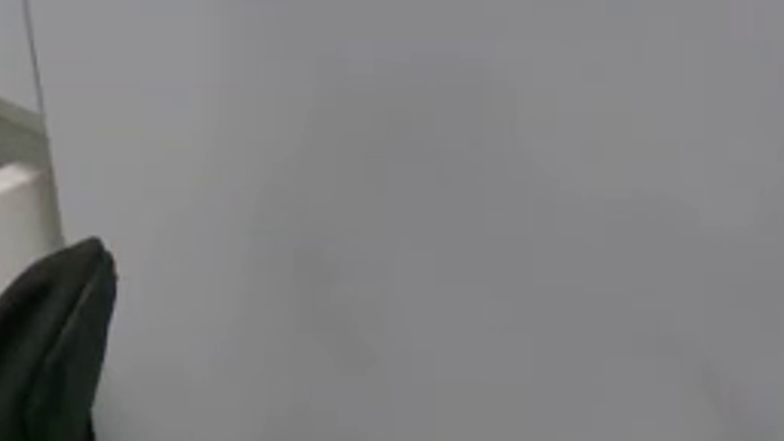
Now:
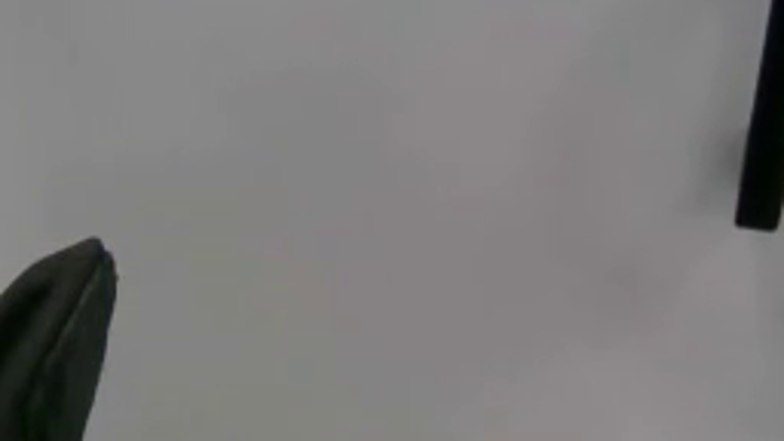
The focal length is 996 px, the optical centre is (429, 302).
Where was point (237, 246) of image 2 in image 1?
[421, 302]
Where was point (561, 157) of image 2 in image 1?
[765, 290]
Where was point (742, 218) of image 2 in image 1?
out of view
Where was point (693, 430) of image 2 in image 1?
out of view
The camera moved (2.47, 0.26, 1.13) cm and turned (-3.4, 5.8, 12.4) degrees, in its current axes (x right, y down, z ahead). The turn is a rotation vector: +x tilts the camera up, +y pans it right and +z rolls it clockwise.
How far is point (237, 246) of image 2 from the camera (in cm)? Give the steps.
In image 1: (421, 302)
Lens distortion: small
With the camera's turn undone = (421, 302) rotated by (3.4, -5.8, -12.4) degrees = (314, 256)
Disparity in x = 314 - 237 = 77 px
Pixels from centre = 314 - 429 = -115 px
Depth = (focal length × move right - pixels from centre × move ahead) / disparity = (996 × 2.47 - (-115) × 1.13) / 77 = (2460.12 - (-129.95)) / 77 = 2590.07 / 77 = 33.6 cm
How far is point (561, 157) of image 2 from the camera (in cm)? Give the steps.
In image 1: (765, 290)
Lens distortion: small
With the camera's turn undone = (765, 290) rotated by (3.4, -5.8, -12.4) degrees = (642, 173)
Disparity in x = 642 - 561 = 81 px
Pixels from centre = 642 - 429 = 213 px
Depth = (focal length × move right - pixels from centre × move ahead) / disparity = (996 × 2.47 - 213 × 1.13) / 81 = (2460.12 - 240.69) / 81 = 2219.43 / 81 = 27.4 cm
